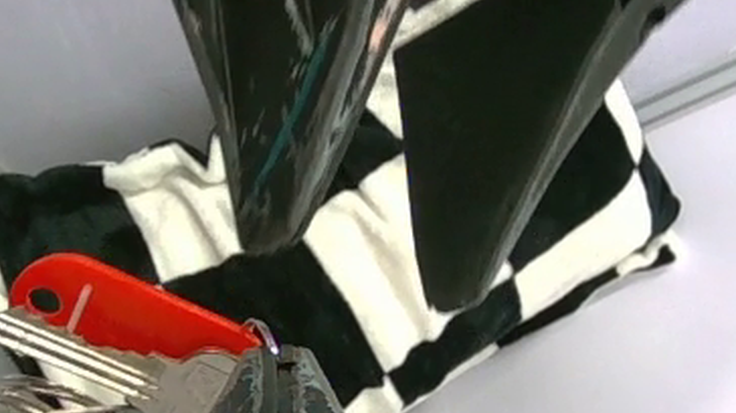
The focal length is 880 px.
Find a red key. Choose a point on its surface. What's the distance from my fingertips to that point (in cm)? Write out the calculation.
Where the fingertips would meet: pixel (277, 366), depth ~ 15.0 cm
Red key: pixel (110, 306), depth ~ 15.5 cm
Ahead = object depth - fingertip depth = 15.5 - 15.0 = 0.5 cm
Right of the fingertips ~ -3.0 cm
Down from the fingertips ~ -1.0 cm
Distance = sqrt(ahead**2 + right**2 + down**2) = sqrt(0.5**2 + (-3.0)**2 + (-1.0)**2) = 3.2 cm
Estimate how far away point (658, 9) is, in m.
0.198
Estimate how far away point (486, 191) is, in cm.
20.2
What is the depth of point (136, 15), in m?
0.754
